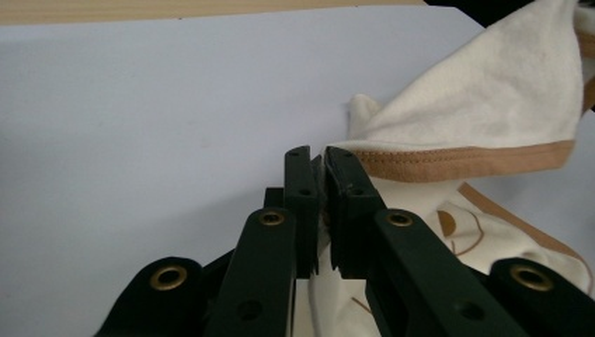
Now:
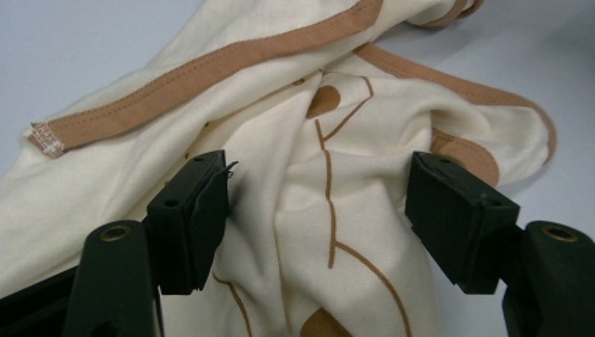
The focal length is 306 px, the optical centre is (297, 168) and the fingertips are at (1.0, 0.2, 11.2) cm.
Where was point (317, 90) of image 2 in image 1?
[438, 213]
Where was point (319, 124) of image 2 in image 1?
[454, 244]
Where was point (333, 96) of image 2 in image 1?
[448, 220]
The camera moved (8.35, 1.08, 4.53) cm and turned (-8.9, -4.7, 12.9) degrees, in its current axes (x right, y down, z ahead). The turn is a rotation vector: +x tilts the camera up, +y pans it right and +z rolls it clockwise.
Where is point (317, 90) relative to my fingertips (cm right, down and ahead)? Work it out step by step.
Same point in image 1: (438, 213)
Lens distortion: small
Without the rotation = (438, 213) rotated by (8.9, 4.7, -12.9) degrees = (471, 130)
Disparity in x = 471 − 317 = 154 px
Pixels from centre = 471 − 297 = 174 px
Depth = (focal length × move right − pixels from centre × move ahead) ÷ disparity = (306 × 8.35 − 174 × 4.53) ÷ 154 = (2555.1 − 788.22) ÷ 154 = 1766.88 ÷ 154 = 11.5 cm
Right of the camera = (x − centre x) × depth ÷ focal length = (317 − 297) × 11.5 ÷ 306 = 0.8 cm
Down from the camera = (y − centre y) × depth ÷ focal length = (90 − 168) × 11.5 ÷ 306 = -2.9 cm
Offset = (right, down, depth) − fingertips = (0.8, -2.9, 11.5) − (1.0, 0.2, 11.2) = (-0.2, -3.1, 0.3) cm
Would the fingertips close on that exact spot? no
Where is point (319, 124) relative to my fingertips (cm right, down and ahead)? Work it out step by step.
Same point in image 1: (454, 244)
Lens distortion: small
Without the rotation = (454, 244) rotated by (8.9, 4.7, -12.9) degrees = (492, 157)
Disparity in x = 492 − 319 = 173 px
Pixels from centre = 492 − 297 = 195 px
Depth = (focal length × move right − pixels from centre × move ahead) ÷ disparity = (306 × 8.35 − 195 × 4.53) ÷ 173 = (2555.1 − 883.35) ÷ 173 = 1671.75 ÷ 173 = 9.7 cm
Right of the camera = (x − centre x) × depth ÷ focal length = (319 − 297) × 9.7 ÷ 306 = 0.7 cm
Down from the camera = (y − centre y) × depth ÷ focal length = (124 − 168) × 9.7 ÷ 306 = -1.4 cm
Offset = (right, down, depth) − fingertips = (0.7, -1.4, 9.7) − (1.0, 0.2, 11.2) = (-0.3, -1.6, -1.5) cm
Would the fingertips close on that exact spot? no
